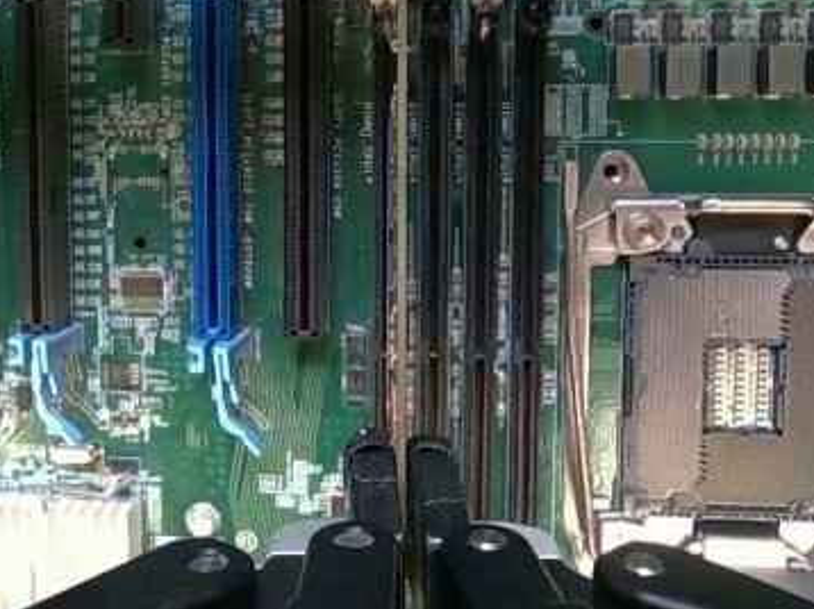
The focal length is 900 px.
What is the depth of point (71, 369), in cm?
21.3
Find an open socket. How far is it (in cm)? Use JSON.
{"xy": [746, 376], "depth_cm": 19.5}
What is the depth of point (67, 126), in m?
0.209
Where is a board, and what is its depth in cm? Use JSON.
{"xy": [142, 244], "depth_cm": 20.9}
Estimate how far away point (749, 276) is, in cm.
19.3
